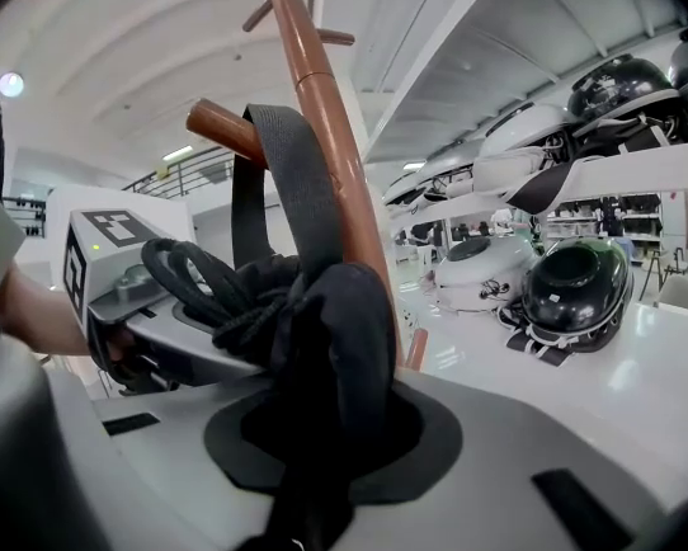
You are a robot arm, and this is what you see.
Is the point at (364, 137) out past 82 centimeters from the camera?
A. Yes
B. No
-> A
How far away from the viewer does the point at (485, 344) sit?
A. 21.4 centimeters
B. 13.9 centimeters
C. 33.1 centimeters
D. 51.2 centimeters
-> D
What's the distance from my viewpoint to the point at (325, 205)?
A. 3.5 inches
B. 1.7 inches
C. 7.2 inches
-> A
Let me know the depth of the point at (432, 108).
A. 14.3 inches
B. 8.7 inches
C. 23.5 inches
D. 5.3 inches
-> C
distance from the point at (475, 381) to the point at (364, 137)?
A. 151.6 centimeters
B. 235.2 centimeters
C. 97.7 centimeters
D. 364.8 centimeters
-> A
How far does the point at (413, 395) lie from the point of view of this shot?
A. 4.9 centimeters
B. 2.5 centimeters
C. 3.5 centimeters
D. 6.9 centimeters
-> D
